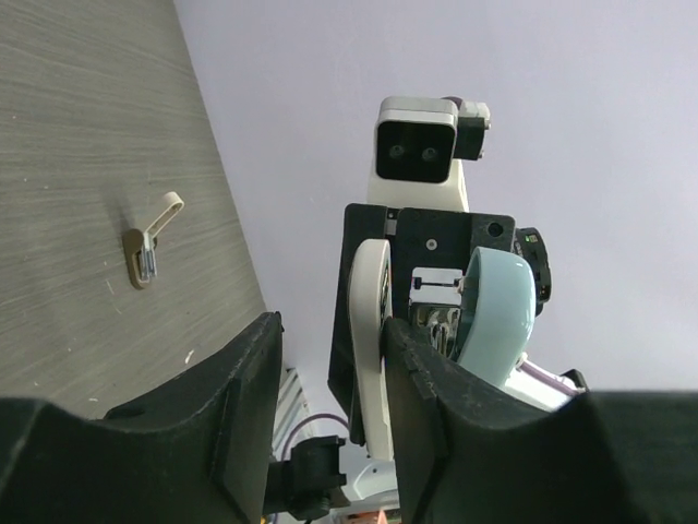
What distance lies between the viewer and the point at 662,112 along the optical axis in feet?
2.41

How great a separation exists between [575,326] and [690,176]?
0.30 meters

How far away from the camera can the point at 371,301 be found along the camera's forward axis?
0.16m

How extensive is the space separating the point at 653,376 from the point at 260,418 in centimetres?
90.5

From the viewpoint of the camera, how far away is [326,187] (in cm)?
83.1

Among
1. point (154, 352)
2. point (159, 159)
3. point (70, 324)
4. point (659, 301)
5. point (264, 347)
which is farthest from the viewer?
point (659, 301)

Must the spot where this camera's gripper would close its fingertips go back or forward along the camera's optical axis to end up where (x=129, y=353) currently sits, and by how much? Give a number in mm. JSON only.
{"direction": "forward", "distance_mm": 325}

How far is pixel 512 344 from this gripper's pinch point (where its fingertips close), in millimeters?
59

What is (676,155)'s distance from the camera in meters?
0.74

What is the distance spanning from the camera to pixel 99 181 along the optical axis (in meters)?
0.49

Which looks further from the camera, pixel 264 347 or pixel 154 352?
pixel 154 352

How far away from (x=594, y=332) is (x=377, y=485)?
481 mm

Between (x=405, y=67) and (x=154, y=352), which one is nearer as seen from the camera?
(x=154, y=352)

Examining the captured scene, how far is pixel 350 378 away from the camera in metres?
0.24

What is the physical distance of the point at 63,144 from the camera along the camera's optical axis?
1.492 ft

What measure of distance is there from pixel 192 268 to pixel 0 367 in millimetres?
314

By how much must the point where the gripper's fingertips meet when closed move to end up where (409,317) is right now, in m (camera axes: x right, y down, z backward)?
(0.037, 0.010, -0.100)

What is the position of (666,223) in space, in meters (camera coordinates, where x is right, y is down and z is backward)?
(0.512, -0.062, -0.764)

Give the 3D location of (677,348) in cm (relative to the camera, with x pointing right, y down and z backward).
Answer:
(55.4, 14.6, -79.7)

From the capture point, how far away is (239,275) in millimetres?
780

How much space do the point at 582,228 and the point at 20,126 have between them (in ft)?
2.55

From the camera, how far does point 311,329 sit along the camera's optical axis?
88.8 cm

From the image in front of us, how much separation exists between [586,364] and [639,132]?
1.276 feet

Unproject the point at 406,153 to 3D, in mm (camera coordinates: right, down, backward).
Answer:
(31, -58, -255)

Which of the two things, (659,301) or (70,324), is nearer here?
(70,324)

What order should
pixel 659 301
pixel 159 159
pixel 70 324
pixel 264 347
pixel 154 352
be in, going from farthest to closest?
pixel 659 301 > pixel 159 159 > pixel 154 352 > pixel 70 324 > pixel 264 347

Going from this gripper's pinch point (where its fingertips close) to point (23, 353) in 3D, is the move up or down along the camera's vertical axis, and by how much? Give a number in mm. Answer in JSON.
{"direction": "down", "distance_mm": 52}
